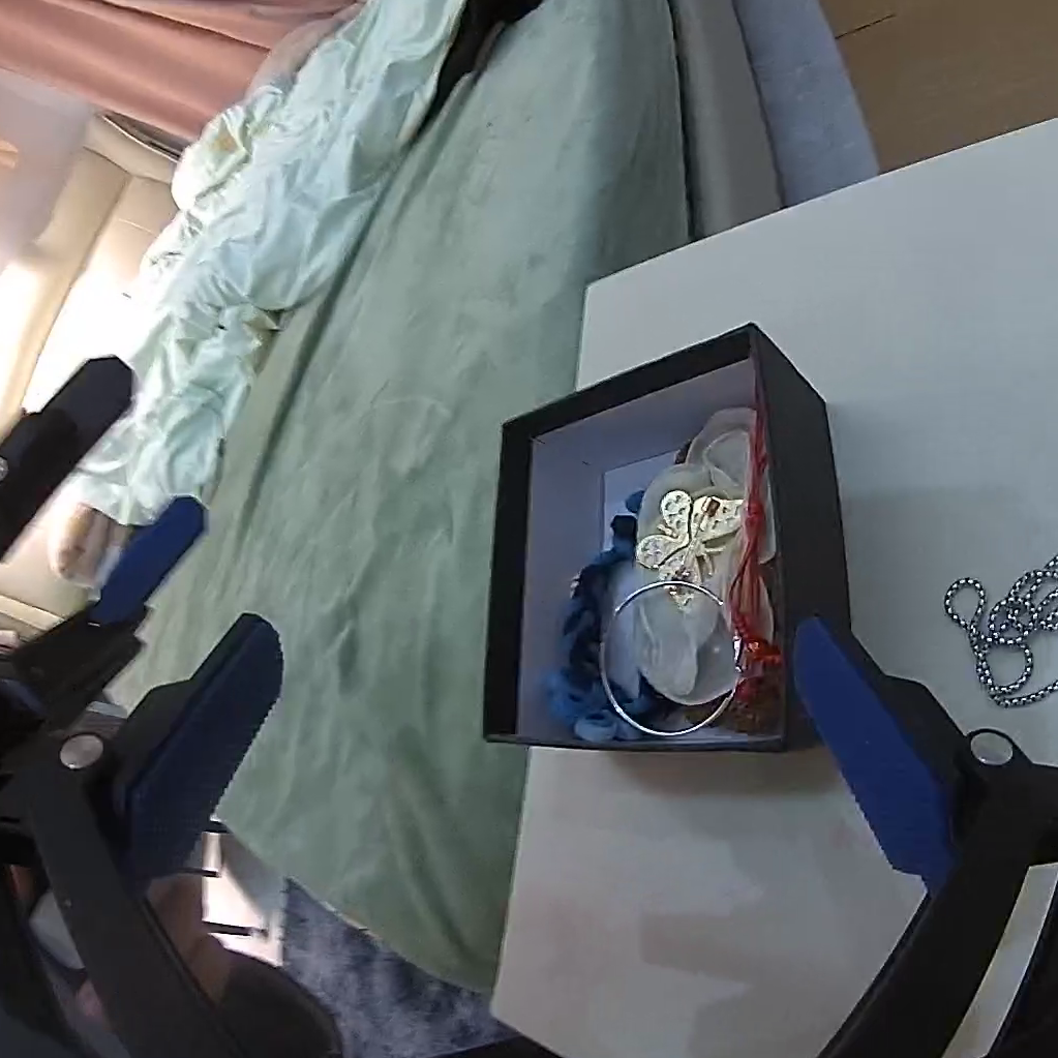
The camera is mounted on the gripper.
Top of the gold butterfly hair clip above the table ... 1.0 inches
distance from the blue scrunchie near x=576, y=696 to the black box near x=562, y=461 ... 3.7 inches
